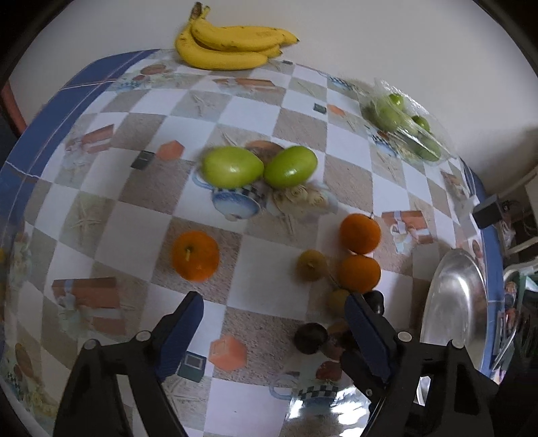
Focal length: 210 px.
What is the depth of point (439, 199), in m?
0.261
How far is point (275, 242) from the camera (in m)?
0.177
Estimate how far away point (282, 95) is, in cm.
24.6
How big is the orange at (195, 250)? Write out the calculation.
True span ~ 3.7 cm
Endpoints: (195, 230), (195, 282)
Span in the image = 282 - 230 = 52 px
